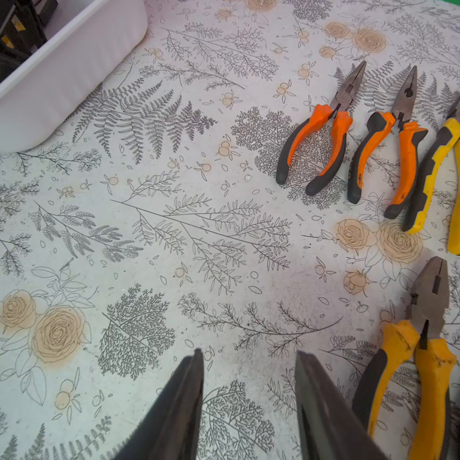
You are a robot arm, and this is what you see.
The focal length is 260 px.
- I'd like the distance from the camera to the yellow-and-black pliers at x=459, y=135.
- 25 cm
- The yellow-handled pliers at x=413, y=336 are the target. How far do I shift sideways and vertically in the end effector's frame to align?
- Right 12 cm, down 6 cm
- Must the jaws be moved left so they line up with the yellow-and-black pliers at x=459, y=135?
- Nope
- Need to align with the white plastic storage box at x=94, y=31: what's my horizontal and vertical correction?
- Left 15 cm, up 13 cm
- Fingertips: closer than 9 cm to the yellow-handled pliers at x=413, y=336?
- Nope
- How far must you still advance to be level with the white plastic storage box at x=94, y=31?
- 24 cm
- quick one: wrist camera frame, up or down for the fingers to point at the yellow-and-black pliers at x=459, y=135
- Up
